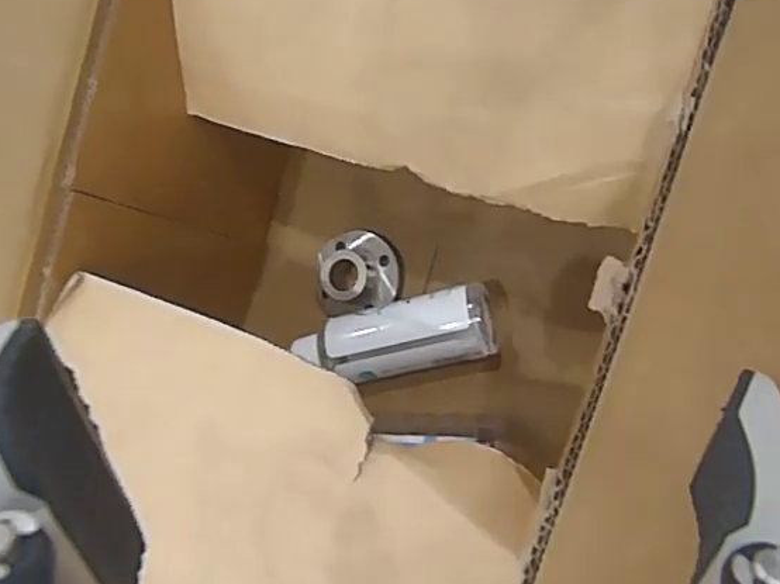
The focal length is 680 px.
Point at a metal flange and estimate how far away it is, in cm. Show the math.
Pixel: (358, 265)
Opposite edges: (317, 278), (402, 261)
Size in pixels = √((402 − 317)² + (278 − 261)²) = 87 px
Real size ≈ 5.0 cm
Depth = focal length × real size ÷ size in pixels = 680 × 5.0 ÷ 87 = 39.1 cm
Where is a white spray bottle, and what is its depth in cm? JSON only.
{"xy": [407, 329], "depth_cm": 35.9}
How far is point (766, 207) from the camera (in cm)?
15.1
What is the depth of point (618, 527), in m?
0.175
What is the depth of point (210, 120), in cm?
33.5
